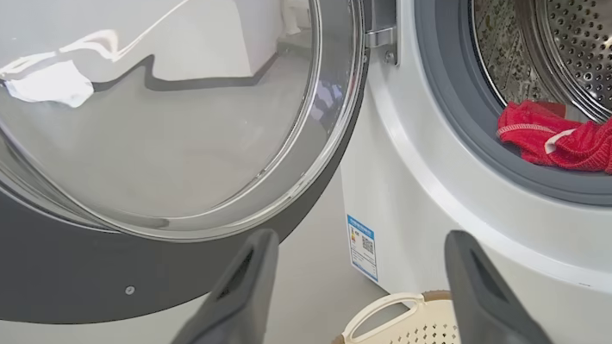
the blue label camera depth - 67.1 centimetres
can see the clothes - true
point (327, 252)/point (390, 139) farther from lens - point (327, 252)
